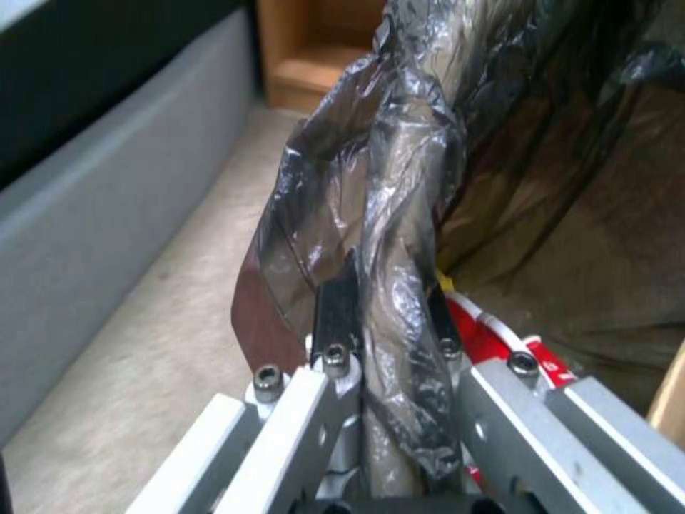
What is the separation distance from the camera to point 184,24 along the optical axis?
56.2 cm

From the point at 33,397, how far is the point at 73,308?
8.5 cm

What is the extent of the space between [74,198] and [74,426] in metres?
0.20

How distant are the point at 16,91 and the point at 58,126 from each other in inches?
1.99

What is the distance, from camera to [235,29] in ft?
2.26

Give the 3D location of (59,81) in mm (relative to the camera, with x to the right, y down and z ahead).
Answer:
(-316, -147, 388)

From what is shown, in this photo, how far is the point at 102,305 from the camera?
1.564ft

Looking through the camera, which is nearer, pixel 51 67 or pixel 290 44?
pixel 51 67

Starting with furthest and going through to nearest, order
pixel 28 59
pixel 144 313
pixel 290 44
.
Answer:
pixel 290 44
pixel 144 313
pixel 28 59

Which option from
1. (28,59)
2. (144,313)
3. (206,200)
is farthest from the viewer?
(206,200)

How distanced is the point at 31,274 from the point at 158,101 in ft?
0.78

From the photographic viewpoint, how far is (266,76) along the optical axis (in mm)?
808

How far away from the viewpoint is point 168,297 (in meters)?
0.53

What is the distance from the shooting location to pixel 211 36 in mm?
624

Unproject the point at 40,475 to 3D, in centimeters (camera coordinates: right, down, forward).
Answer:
(-32.8, 17.7, 37.7)

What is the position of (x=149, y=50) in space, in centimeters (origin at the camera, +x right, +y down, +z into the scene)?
(-27.9, -22.4, 50.3)

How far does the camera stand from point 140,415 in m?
0.42

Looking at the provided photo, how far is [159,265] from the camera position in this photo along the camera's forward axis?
1.835 ft

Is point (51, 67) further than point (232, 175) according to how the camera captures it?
No

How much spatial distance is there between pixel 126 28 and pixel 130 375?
0.34 m

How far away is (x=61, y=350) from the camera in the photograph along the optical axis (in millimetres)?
430

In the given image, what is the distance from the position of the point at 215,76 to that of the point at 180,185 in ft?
0.56

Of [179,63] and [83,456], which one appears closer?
[83,456]
